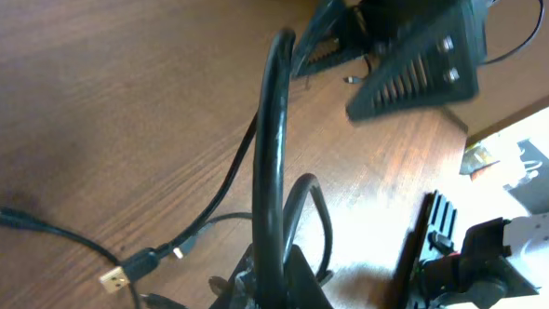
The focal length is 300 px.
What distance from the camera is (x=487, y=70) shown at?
0.73m

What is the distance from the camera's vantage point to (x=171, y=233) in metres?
0.36

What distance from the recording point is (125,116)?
405mm

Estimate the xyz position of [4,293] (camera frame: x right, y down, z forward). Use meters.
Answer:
(-0.242, 0.124, 0.273)

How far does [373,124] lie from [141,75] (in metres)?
0.45

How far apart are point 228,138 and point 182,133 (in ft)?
0.22

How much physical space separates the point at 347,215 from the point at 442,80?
1.117 feet

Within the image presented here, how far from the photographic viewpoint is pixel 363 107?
0.18 metres

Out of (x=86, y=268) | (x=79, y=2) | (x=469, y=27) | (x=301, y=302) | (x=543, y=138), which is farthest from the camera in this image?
(x=543, y=138)

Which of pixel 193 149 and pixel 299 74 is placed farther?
pixel 193 149

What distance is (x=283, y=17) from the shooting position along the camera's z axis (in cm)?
69.6

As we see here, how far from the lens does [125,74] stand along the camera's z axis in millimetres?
438

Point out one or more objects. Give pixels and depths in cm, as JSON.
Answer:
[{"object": "gold-tipped USB plug", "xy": [114, 278], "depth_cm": 31.1}]

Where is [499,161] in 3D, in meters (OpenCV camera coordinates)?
(1.871, 0.059, 2.458)

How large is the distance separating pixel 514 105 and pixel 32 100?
97.2 cm

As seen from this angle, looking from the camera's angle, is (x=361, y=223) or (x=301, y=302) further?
(x=361, y=223)

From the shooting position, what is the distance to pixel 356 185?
0.53m

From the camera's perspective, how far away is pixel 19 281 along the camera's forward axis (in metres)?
0.28
